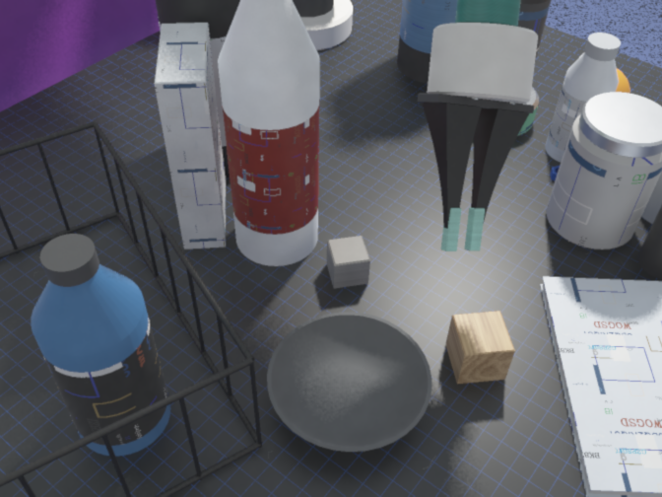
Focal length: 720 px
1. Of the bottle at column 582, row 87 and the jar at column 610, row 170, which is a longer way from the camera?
bottle
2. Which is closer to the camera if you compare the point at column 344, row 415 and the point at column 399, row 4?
point at column 344, row 415
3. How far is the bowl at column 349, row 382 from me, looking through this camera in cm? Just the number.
55.7
